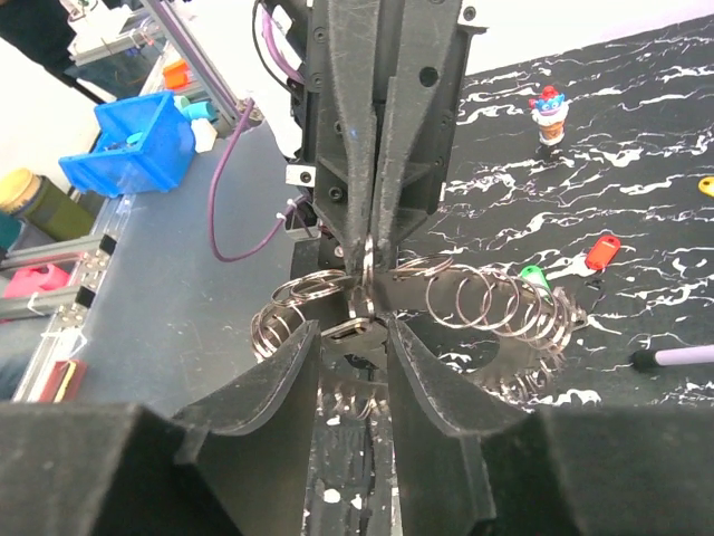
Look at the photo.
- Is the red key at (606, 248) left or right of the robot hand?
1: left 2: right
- 2: right
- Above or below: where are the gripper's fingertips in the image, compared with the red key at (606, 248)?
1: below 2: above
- 1: below
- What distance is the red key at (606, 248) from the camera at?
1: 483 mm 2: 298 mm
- 1: 483 mm
